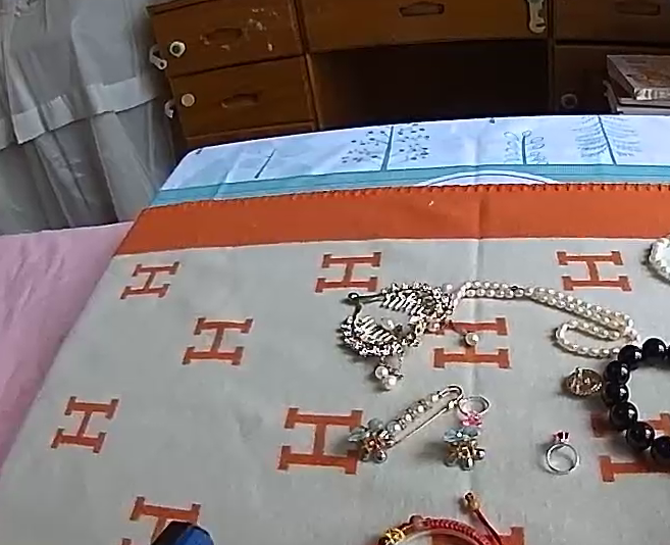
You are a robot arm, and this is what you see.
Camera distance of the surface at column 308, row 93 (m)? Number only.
1.33
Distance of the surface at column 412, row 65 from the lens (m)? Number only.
1.34
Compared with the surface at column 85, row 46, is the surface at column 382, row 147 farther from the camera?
No
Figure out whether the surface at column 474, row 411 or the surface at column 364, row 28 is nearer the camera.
surface at column 474, row 411
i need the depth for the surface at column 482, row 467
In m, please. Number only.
0.31
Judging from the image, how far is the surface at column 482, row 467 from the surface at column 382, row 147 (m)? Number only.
0.38
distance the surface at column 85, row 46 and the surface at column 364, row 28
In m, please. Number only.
0.63
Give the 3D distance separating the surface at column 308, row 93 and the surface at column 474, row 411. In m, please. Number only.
1.11
